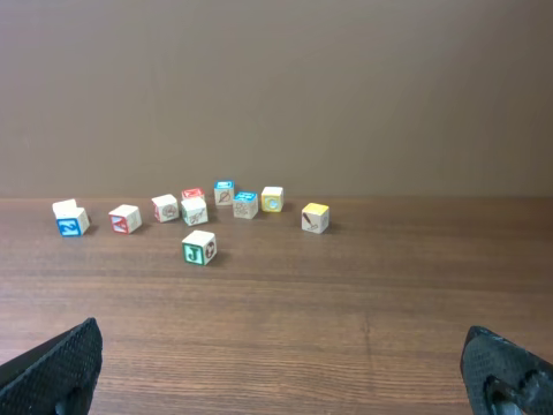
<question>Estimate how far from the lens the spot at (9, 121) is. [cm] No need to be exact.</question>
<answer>The depth is 61 centimetres.</answer>
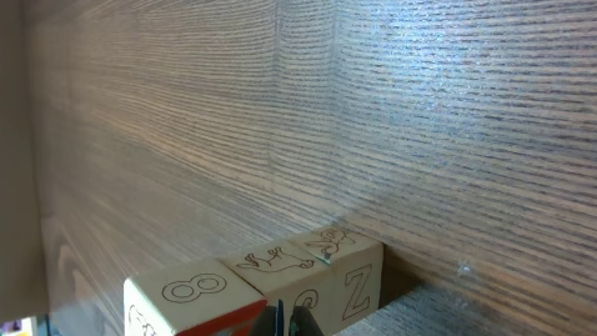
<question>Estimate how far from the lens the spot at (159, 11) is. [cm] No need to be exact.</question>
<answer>The depth is 27 centimetres.</answer>
